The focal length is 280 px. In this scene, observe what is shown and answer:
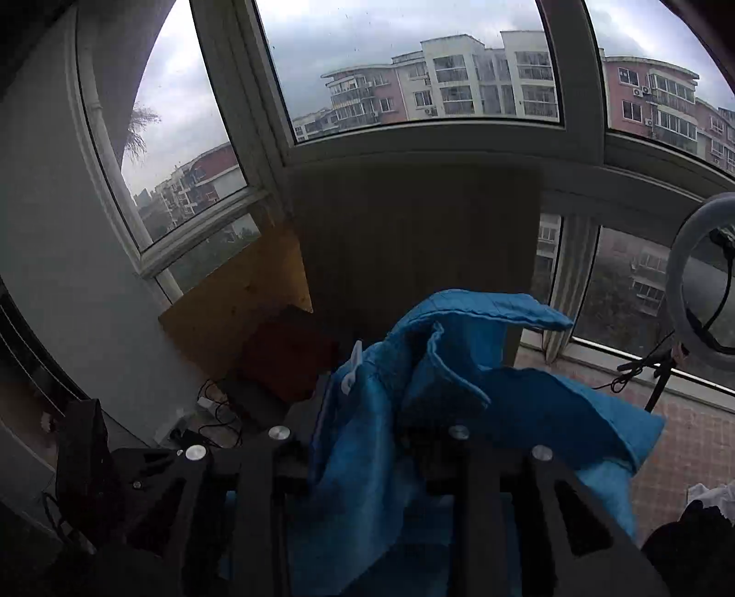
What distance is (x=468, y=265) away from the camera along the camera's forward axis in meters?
0.444

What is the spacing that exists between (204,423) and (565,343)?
839 millimetres

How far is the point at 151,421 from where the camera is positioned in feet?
1.637

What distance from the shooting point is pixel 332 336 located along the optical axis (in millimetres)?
547

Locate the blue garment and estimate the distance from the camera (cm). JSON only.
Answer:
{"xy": [412, 414], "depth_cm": 8.9}

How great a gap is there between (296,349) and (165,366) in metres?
0.350

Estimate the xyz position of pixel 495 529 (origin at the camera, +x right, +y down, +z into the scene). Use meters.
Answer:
(0.027, 0.048, 0.042)

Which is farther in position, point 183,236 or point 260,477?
point 183,236

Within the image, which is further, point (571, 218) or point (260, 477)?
point (571, 218)

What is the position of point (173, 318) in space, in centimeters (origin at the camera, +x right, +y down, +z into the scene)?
(-42.3, 2.8, 50.9)

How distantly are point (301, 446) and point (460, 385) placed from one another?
0.167ft

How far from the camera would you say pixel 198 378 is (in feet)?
2.017

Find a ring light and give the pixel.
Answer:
[703,279]

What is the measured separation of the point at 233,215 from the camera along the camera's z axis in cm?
58.9

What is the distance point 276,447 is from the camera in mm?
71

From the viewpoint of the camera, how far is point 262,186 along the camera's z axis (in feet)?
2.074

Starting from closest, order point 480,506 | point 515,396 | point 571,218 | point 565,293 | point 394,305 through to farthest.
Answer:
point 480,506 < point 515,396 < point 571,218 < point 565,293 < point 394,305

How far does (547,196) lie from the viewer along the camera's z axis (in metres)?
0.321

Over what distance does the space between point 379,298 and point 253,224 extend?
380mm
